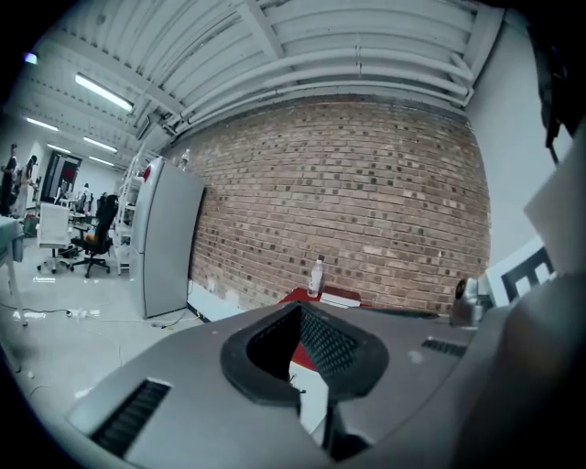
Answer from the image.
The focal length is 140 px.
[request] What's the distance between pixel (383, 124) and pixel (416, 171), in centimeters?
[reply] 48.1 centimeters.
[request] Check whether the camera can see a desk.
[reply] Yes.
